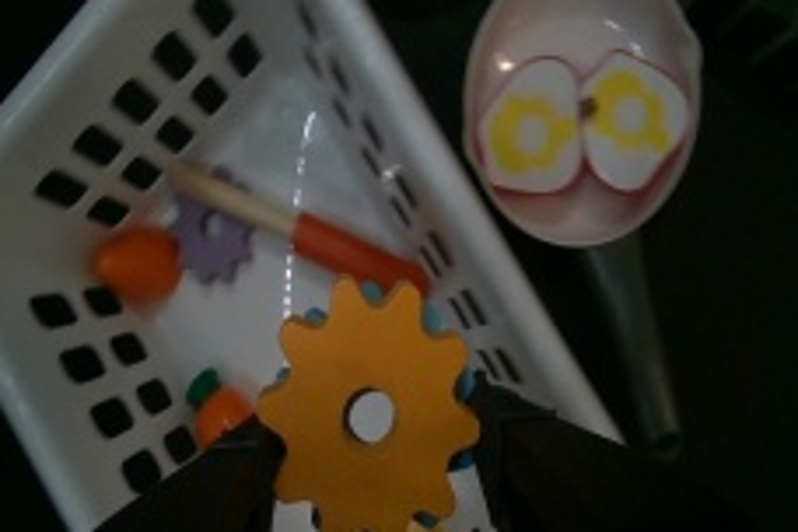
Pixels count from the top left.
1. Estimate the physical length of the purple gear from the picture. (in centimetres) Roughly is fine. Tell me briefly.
Looks like 5 cm.
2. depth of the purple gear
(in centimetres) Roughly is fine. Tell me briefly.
Approximately 33 cm.
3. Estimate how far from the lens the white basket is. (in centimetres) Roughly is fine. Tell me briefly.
31 cm or so.
